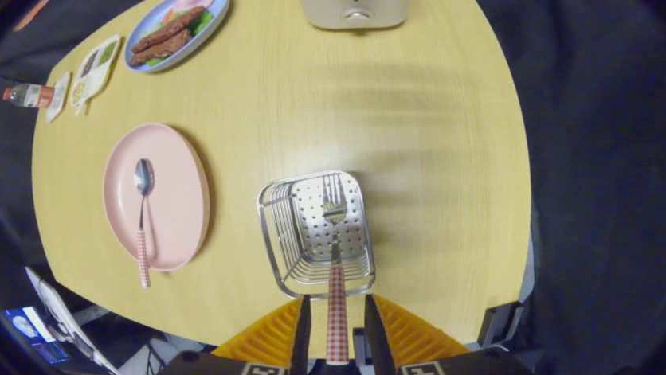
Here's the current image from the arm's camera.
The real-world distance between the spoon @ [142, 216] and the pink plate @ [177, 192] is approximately 8 cm.
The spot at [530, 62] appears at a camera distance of 51 cm.
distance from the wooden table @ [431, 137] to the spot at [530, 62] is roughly 67 cm
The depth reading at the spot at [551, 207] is 67 cm.
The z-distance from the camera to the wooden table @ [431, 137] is 26 cm.
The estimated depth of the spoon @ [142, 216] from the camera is 29 cm.
